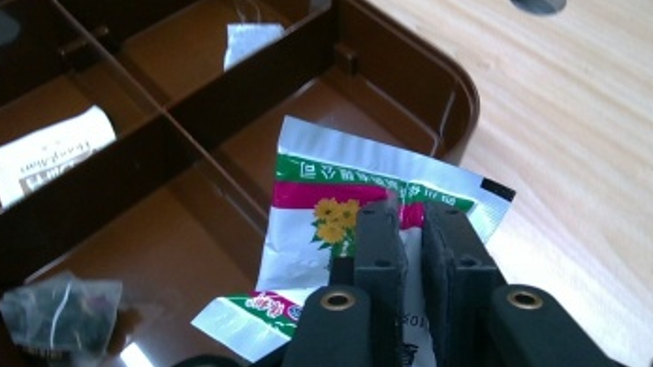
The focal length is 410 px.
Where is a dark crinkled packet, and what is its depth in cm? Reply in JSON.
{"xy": [61, 319], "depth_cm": 18.0}
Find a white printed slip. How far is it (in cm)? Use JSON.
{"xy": [47, 153], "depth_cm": 24.6}
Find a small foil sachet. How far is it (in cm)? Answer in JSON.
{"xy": [371, 192], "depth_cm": 10.7}
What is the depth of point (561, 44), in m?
0.32
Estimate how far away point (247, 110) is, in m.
0.26
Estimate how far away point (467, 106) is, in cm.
21.1
